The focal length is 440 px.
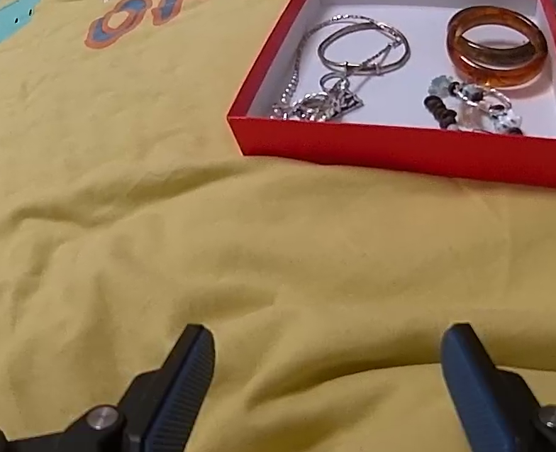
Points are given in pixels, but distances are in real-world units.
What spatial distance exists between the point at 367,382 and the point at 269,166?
0.461ft

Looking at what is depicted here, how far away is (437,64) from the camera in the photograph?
28.5cm

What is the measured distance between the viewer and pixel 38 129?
35.2 cm

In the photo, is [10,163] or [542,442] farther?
[10,163]

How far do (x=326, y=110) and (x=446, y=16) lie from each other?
0.157 metres

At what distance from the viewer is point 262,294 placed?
21.3 cm

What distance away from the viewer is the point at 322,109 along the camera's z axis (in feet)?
0.891

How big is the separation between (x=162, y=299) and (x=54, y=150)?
0.198m

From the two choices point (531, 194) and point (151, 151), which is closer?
point (531, 194)

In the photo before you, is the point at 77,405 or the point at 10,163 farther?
the point at 10,163

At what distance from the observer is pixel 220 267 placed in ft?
0.742

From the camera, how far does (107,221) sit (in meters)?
0.274

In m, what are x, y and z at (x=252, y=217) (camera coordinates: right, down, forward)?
(-0.014, -0.005, 0.240)

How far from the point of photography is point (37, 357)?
209 mm

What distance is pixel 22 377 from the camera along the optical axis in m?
0.206

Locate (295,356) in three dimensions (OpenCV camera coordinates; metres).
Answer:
(0.006, 0.052, 0.168)

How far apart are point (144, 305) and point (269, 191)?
9.4 cm

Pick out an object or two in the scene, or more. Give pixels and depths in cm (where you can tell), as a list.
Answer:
- chain (314, 104)
- box (406, 150): 22.0 cm
- bedspread (123, 221): 26.8 cm
